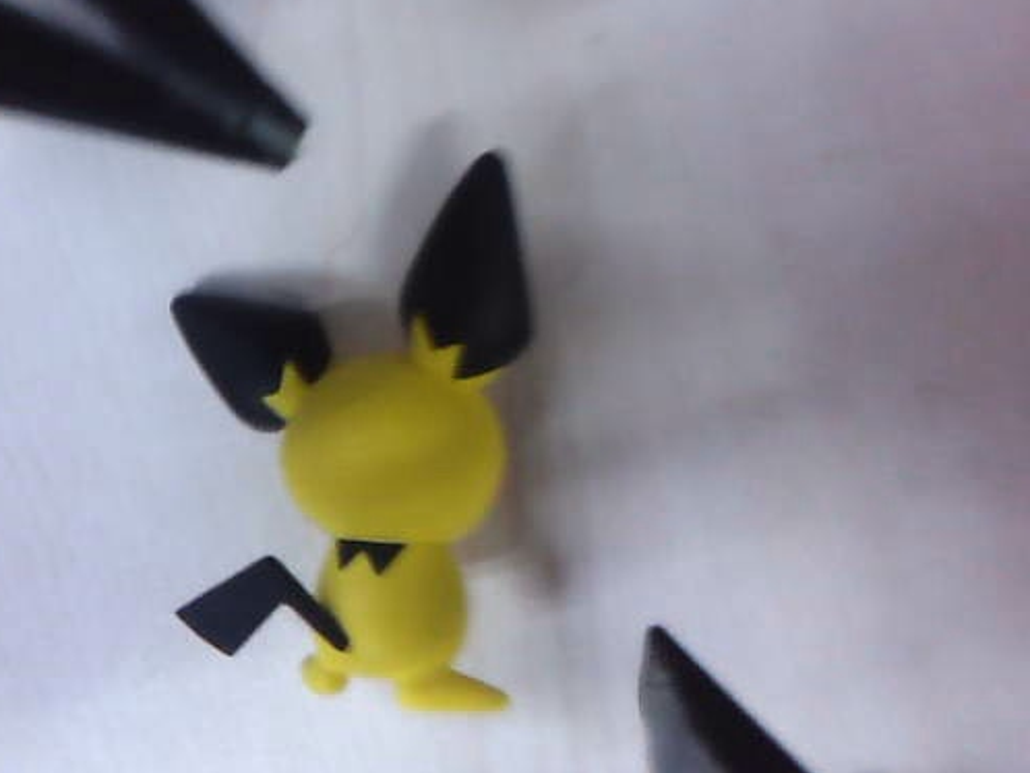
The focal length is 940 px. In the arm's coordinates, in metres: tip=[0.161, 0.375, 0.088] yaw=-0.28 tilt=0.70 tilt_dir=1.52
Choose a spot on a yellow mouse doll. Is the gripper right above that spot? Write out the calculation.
Yellow mouse doll: at (394, 445)
Spot straight below the gripper: (354, 590)
Error right in the image ≈ 0.006 m
Error up in the image ≈ 0.018 m
Image right, in the arm's axes = (cos(yaw), sin(yaw)) = (cos(-0.28), sin(-0.28)) = (0.961, -0.276)
Image up, in the arm's axes = (-sin(yaw), cos(yaw)) = (0.276, 0.961)
Move = error right × image right + error up × image up = 0.006 × (0.961, -0.276) + 0.018 × (0.276, 0.961) = (0.011, 0.016) m
Target = tip + move = (0.161, 0.375) + (0.011, 0.016) = (0.172, 0.391) m
Distance to move = √(0.011² + 0.016²) = 0.019 m
Lined up (within 0.02 m)? 0.019 < 0.02, so yes
